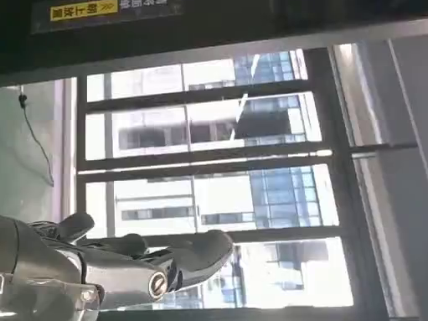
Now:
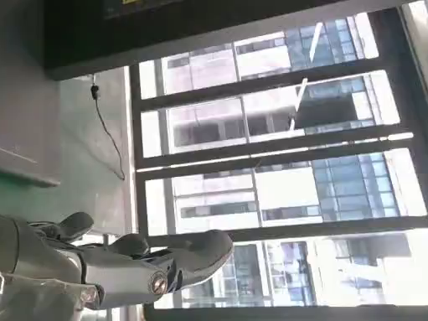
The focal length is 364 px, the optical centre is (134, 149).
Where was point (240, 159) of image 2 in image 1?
[181, 166]
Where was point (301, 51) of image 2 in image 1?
[246, 66]
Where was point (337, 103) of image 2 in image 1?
[274, 117]
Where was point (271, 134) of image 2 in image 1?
[213, 143]
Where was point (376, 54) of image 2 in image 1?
[306, 77]
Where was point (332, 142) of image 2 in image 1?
[267, 154]
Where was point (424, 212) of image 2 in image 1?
[337, 222]
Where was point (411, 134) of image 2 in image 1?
[330, 152]
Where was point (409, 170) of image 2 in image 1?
[327, 184]
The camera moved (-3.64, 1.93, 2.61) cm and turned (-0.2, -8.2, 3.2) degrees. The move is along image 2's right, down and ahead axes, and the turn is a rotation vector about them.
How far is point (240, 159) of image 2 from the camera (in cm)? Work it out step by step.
Match in image 1: (181, 166)
Lens distortion: small
Corrected for the turn = (181, 166) rotated by (0.2, 8.2, -3.2) degrees = (236, 161)
Parallax in x = 236 − 240 = -4 px, too small to triangulate
Depth by eye ≈ 296.4 cm
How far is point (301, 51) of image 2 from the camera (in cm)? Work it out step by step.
Match in image 1: (246, 66)
Lens distortion: small
Corrected for the turn = (246, 66) rotated by (0.2, 8.2, -3.2) degrees = (301, 52)
Parallax in y = 52 − 51 = 1 px, too small to triangulate
Depth by eye ≈ 307.4 cm
